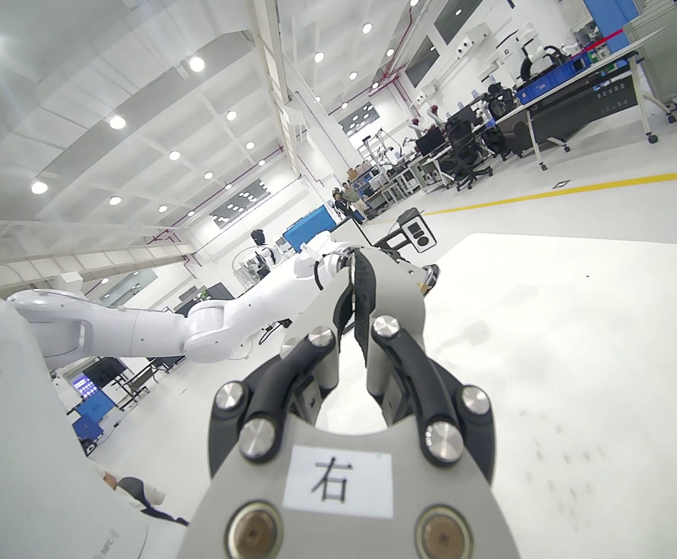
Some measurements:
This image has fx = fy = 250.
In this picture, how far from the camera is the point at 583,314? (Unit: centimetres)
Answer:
about 32.3 cm
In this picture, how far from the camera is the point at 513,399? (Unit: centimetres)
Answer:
about 29.8 cm
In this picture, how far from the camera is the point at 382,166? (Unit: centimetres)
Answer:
about 622.3 cm
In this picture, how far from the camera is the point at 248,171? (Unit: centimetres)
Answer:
about 664.2 cm
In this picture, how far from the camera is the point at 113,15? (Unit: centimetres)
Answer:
about 197.4 cm
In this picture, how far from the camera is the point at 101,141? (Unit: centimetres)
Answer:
about 300.2 cm
